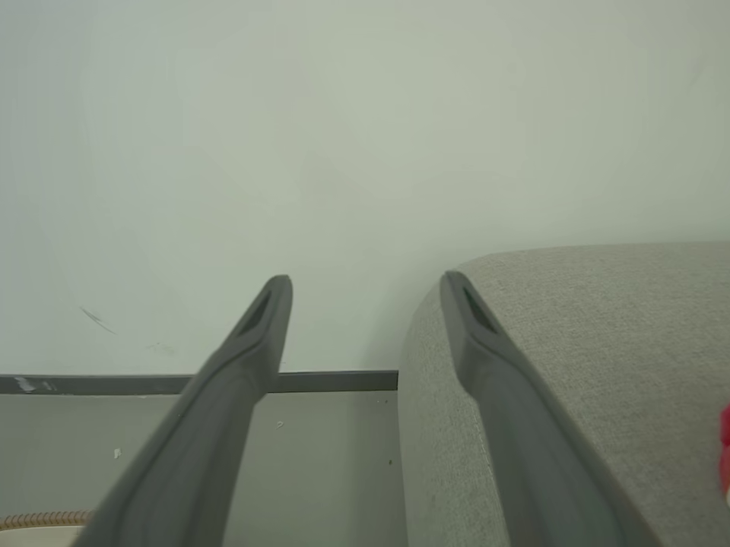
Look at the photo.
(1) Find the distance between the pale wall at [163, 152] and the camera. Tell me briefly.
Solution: Maybe 401 millimetres.
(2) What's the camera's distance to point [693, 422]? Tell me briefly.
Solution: Roughly 181 millimetres.
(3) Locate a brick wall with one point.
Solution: I don't see any brick wall in this image.
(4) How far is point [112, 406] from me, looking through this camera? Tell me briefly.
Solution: Roughly 614 millimetres.
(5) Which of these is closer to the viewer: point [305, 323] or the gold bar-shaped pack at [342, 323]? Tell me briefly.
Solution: This image doesn't seem to have a gold bar-shaped pack in it.
